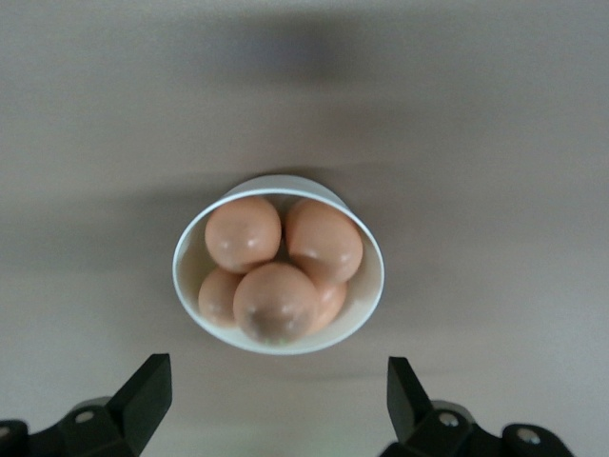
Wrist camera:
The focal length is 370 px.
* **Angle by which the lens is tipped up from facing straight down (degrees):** 32
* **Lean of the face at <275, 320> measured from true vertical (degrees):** 77
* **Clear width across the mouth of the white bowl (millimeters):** 114
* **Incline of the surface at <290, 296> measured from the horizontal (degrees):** 39
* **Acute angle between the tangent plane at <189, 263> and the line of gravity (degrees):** 22
